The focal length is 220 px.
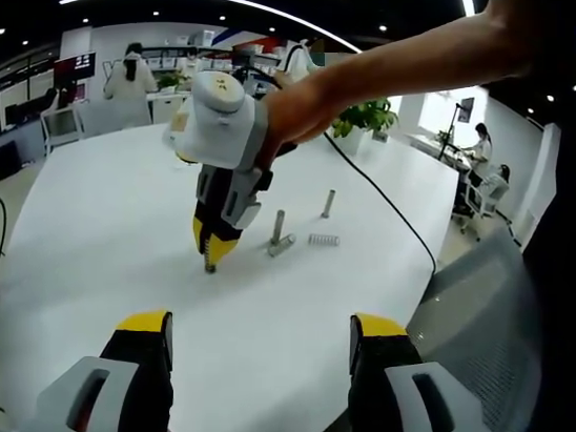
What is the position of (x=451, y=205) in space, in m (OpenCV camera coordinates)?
(0.637, -0.039, 0.692)

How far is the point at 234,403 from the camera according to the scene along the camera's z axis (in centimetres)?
14.8

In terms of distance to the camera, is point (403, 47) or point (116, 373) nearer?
point (116, 373)

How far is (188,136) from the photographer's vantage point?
0.476 feet

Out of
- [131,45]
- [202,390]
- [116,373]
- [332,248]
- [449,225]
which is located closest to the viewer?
[116,373]

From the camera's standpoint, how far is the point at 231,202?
214 millimetres

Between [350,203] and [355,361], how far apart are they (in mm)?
460

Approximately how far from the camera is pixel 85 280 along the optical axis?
198mm

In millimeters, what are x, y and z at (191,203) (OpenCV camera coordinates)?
(-183, -24, 397)

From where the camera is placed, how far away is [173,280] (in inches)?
9.85

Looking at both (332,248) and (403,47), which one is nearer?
(403,47)

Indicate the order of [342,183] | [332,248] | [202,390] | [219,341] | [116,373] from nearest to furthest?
[116,373] < [202,390] < [219,341] < [332,248] < [342,183]

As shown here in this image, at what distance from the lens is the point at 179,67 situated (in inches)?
129.53

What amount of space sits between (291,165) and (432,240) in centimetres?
44.1

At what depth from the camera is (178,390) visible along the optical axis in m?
0.142

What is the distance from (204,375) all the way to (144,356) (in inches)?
6.00

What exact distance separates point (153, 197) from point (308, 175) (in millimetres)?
401

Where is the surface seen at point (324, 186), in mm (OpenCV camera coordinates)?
(94, -75, 567)

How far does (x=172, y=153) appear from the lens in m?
0.592

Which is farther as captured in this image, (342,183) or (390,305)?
(342,183)

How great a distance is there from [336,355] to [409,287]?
0.185 meters

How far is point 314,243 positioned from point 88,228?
402 millimetres

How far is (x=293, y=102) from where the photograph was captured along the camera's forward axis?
183 mm
